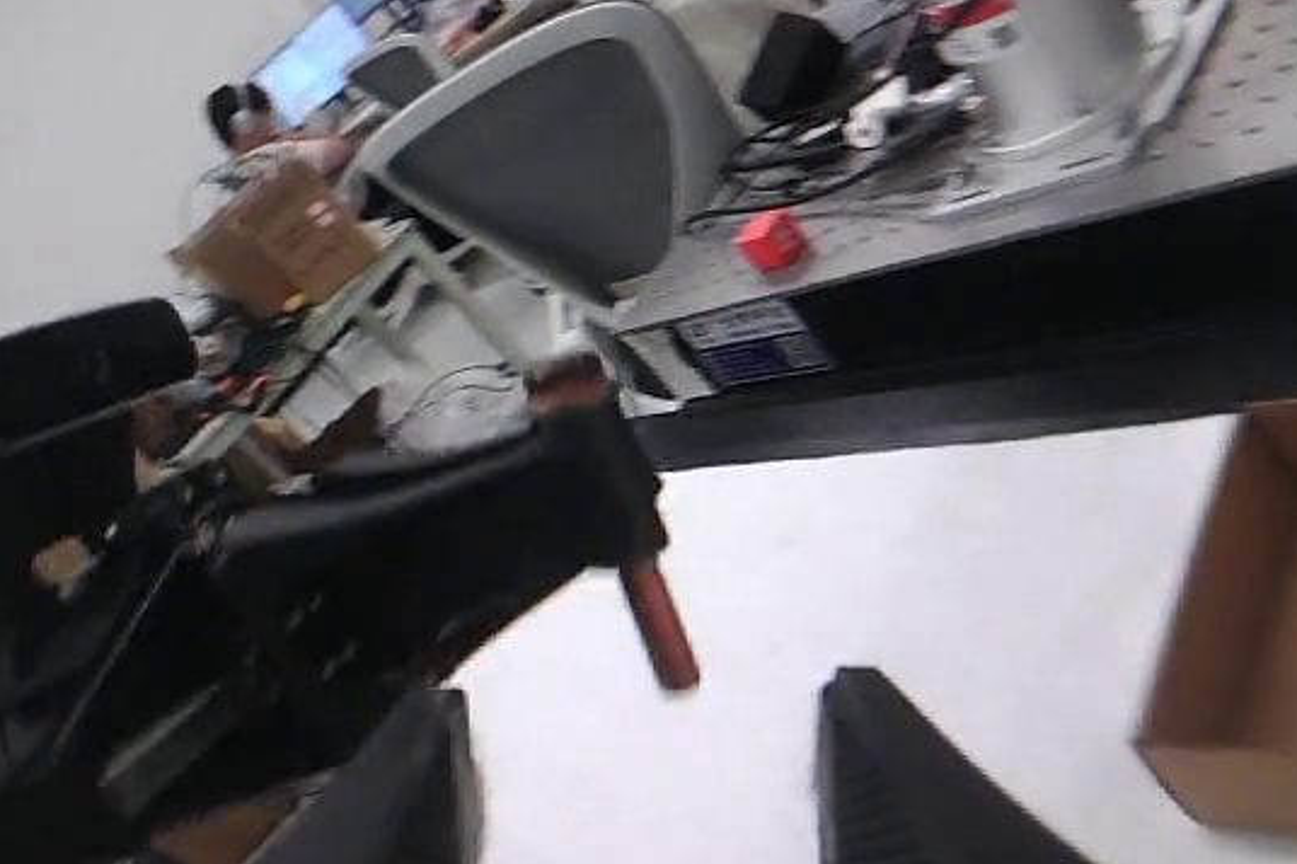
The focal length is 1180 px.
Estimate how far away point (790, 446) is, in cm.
77.3
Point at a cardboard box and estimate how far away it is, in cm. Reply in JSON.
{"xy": [1295, 516], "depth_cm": 45.5}
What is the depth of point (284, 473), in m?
2.859
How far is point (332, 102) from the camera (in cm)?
420.7
